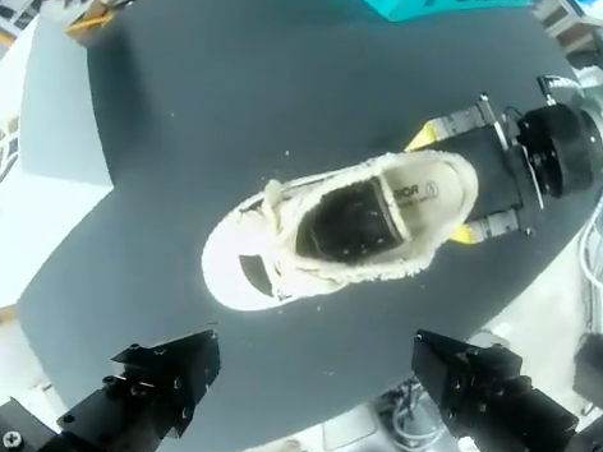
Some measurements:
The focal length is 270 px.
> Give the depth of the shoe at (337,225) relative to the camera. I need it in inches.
I'd estimate 7.3 inches.
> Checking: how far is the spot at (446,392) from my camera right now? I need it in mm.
66 millimeters.
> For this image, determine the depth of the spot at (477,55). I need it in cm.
Its depth is about 25.7 centimeters.
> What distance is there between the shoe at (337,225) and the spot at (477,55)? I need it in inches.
12.8 inches
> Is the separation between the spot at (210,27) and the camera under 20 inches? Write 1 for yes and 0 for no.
1
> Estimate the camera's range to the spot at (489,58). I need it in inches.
That's 10.1 inches.
